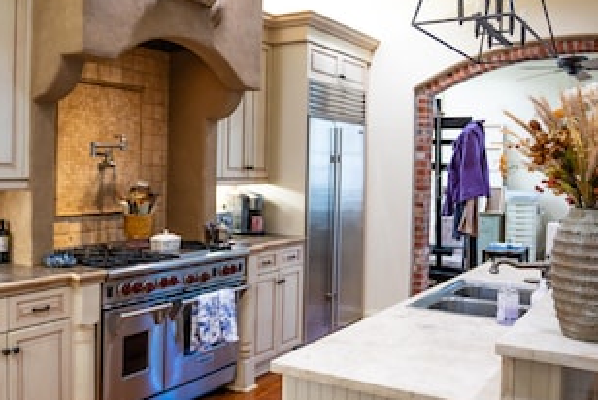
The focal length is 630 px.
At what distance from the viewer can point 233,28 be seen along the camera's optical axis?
380 centimetres

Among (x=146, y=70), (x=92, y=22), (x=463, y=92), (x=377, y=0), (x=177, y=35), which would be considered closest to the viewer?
(x=92, y=22)

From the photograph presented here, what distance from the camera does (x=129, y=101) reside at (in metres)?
3.88

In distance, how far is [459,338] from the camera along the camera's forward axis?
220cm

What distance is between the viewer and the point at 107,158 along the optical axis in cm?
373

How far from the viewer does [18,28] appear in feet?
9.58

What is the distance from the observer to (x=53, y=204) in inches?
122

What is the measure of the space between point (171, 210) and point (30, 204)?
129 centimetres

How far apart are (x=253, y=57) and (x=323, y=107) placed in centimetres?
105

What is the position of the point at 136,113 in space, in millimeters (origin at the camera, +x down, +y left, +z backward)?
(-553, 1034, -3946)

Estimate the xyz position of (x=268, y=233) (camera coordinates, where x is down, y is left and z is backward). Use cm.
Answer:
(25, 23, -475)

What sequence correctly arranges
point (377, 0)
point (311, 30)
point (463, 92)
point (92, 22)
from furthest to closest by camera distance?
point (463, 92), point (377, 0), point (311, 30), point (92, 22)

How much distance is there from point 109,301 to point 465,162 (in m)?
3.61

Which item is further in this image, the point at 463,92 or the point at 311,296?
the point at 463,92

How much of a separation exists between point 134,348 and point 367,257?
9.49 ft

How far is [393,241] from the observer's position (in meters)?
5.59

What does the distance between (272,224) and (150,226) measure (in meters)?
1.11

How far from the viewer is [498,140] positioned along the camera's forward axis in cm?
965

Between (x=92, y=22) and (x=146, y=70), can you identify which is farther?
(x=146, y=70)

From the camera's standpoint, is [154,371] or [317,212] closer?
[154,371]

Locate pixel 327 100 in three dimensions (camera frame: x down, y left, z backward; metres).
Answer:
(-0.79, -0.21, -4.95)

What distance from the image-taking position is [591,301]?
59.9 inches

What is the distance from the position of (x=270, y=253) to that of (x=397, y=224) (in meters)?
1.70
